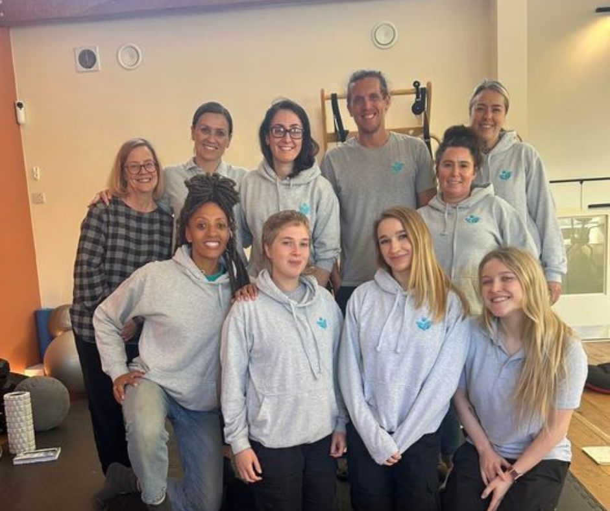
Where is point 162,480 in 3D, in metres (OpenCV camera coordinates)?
(-0.49, 0.77, 1.83)

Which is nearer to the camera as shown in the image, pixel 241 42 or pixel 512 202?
pixel 512 202

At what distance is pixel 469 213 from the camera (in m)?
2.02

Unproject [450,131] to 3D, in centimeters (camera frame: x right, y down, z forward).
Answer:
(56, -48, 207)

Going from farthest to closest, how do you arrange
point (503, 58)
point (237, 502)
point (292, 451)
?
point (503, 58) → point (237, 502) → point (292, 451)

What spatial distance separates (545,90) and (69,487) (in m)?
4.59

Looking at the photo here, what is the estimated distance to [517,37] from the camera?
418 cm

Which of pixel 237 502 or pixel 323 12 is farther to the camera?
pixel 323 12

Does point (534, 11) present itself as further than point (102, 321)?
Yes

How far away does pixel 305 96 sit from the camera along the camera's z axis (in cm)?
454

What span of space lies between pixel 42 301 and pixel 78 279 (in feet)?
10.1

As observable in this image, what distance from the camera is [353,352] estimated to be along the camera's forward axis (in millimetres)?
1777

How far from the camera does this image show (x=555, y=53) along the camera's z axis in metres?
4.60

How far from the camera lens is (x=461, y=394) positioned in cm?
183

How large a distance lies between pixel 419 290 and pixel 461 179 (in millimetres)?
516

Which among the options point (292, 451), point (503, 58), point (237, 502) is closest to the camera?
point (292, 451)

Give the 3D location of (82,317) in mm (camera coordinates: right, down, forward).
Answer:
(-883, 246, 2121)

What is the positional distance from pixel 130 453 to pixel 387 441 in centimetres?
87

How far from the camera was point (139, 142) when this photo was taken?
2.15m

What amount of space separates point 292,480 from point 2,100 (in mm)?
4193

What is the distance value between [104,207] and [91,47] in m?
3.12

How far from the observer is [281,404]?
170cm

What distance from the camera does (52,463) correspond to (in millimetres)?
2760
